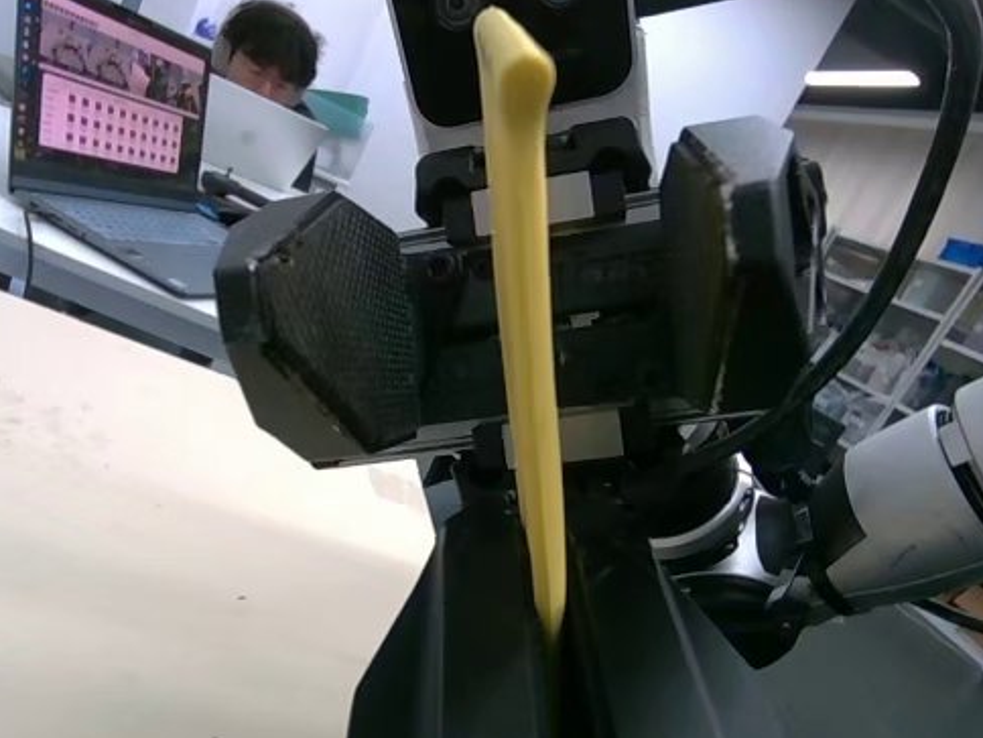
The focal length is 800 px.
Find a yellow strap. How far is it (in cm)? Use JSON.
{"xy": [516, 72], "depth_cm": 5.8}
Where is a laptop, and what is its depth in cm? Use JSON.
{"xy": [110, 84], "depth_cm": 93.1}
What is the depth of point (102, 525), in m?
0.378
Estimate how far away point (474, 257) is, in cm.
14.3
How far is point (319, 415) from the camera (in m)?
0.083
